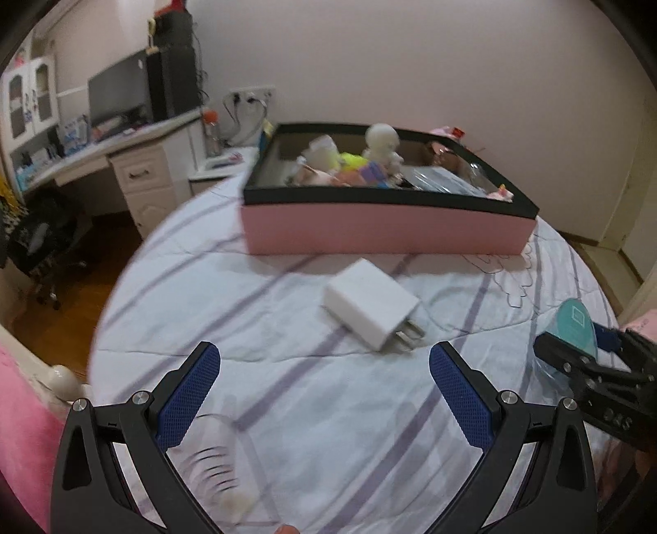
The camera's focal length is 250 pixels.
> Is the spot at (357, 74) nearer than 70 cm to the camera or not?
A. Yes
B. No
B
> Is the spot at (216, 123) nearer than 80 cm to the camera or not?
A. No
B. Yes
A
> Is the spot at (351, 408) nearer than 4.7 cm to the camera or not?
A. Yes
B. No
B
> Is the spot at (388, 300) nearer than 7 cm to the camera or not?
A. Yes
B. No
B
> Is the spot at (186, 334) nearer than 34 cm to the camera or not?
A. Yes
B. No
A
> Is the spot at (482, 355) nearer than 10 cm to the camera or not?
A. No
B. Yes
A
